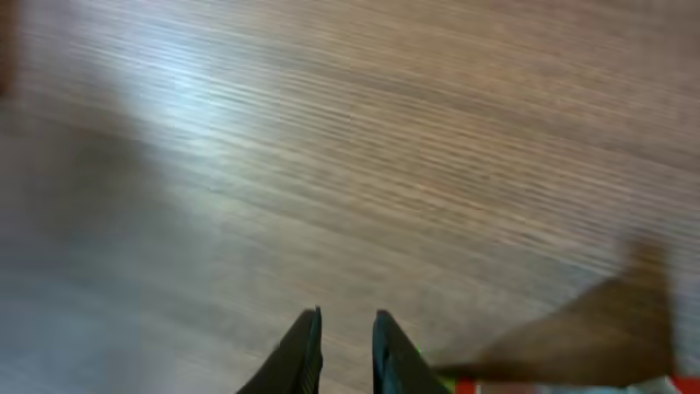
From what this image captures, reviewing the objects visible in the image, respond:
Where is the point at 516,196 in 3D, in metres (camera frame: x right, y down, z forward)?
(0.074, 0.000, 0.154)

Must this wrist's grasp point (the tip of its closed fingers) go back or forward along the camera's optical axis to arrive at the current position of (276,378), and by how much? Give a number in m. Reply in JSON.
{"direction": "back", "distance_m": 0.035}

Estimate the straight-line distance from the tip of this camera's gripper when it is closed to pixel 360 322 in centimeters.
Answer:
6.7

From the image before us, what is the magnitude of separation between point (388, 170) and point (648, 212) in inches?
4.34

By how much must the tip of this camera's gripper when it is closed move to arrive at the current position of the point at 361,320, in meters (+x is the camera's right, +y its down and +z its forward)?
(0.007, 0.020, 0.063)

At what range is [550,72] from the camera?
155mm

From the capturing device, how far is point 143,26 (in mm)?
177

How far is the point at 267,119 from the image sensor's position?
0.550ft

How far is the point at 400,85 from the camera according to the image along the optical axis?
16.2cm

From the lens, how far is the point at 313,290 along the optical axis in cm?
16.1

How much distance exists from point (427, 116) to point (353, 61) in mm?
43

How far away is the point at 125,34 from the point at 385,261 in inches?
6.76

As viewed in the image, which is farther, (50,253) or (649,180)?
(50,253)

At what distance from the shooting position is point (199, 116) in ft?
0.56

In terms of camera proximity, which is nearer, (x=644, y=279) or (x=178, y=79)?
(x=644, y=279)

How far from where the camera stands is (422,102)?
16.1 centimetres

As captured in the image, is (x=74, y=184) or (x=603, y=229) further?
(x=74, y=184)

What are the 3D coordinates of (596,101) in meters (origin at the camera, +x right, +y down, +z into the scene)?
(0.109, -0.041, 0.153)

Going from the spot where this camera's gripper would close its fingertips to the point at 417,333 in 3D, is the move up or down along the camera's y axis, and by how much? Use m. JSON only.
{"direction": "down", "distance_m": 0.025}

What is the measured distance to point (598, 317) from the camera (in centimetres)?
14.8

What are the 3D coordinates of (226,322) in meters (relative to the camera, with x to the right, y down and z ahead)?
(-0.055, 0.059, 0.164)

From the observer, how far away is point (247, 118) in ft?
0.55

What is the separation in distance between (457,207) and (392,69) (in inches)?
2.73

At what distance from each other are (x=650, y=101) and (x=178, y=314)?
0.23m
